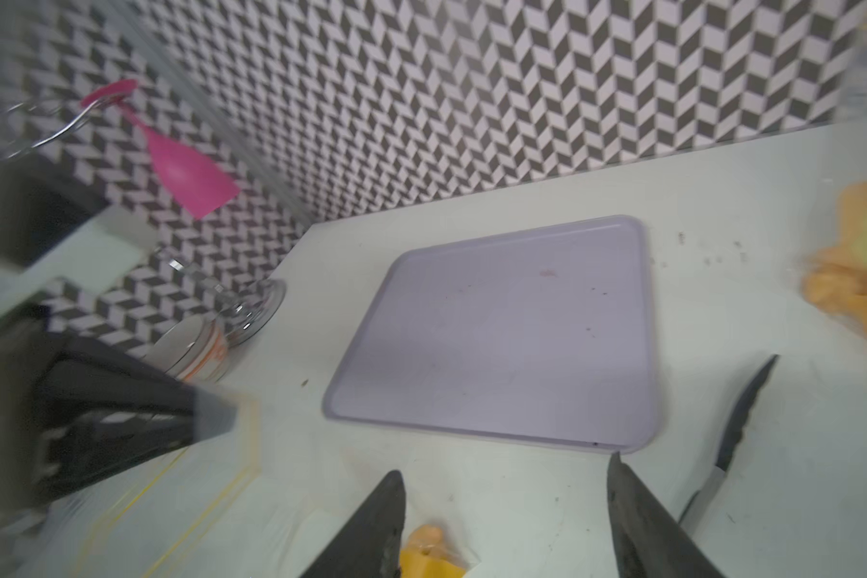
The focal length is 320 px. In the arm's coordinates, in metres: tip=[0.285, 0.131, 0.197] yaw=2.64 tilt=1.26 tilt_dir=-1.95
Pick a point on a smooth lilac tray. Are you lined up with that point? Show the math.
Smooth lilac tray: at (502, 342)
Spot straight below the gripper: (570, 570)
Offset right in the image ≈ -0.037 m
Offset up in the image ≈ 0.185 m
Image right, in the arm's axes = (cos(yaw), sin(yaw)) = (cos(2.64), sin(2.64)) = (-0.877, 0.481)
Image up, in the arm's axes = (-sin(yaw), cos(yaw)) = (-0.481, -0.877)
Move = offset right · image right + offset up · image up = -0.037 · (-0.877, 0.481) + 0.185 · (-0.481, -0.877) = (-0.057, -0.180) m
New position = tip + move = (0.285, 0.131) + (-0.057, -0.180) = (0.228, -0.049) m
Length of the move = √((-0.057)² + (-0.180)²) = 0.189 m
Lined up (within 0.02 m)? 0.189 ≥ 0.02, so no
